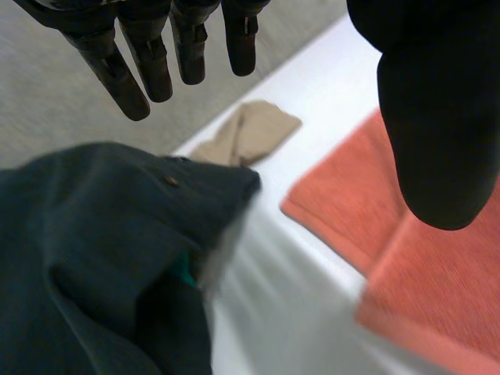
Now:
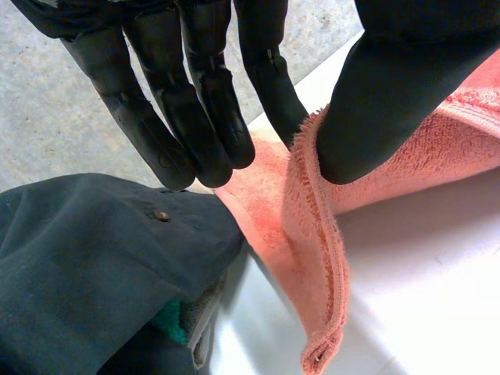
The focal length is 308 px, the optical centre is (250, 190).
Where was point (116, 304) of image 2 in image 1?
[146, 250]
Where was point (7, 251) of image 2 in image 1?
[52, 207]
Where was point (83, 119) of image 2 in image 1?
[85, 85]
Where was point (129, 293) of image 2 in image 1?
[154, 242]
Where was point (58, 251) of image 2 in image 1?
[96, 208]
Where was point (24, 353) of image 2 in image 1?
[84, 281]
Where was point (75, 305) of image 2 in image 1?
[115, 249]
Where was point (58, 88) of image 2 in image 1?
[59, 54]
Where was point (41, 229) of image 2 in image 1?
[77, 190]
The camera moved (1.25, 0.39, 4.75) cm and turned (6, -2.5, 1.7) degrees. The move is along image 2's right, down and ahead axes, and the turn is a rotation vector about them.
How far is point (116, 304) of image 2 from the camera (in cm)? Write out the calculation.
Same point in image 1: (146, 250)
Lens distortion: small
Without the rotation = (146, 250) rotated by (-6, 2.5, -1.7) degrees = (161, 286)
Disparity in x = 161 − 116 = 45 px
Pixels from centre = 161 − 250 = -89 px
Depth = (focal length × move right − pixels from centre × move ahead) / disparity = (308 × 1.25 − (-89) × 4.75) / 45 = (385 − (-422.75)) / 45 = 807.75 / 45 = 17.9 cm
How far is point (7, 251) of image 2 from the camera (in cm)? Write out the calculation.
Same point in image 1: (52, 207)
Lens distortion: small
Without the rotation = (52, 207) rotated by (-6, 2.5, -1.7) degrees = (69, 244)
Disparity in x = 69 − 7 = 62 px
Pixels from centre = 69 − 250 = -181 px
Depth = (focal length × move right − pixels from centre × move ahead) / disparity = (308 × 1.25 − (-181) × 4.75) / 62 = (385 − (-859.75)) / 62 = 1244.75 / 62 = 20.1 cm
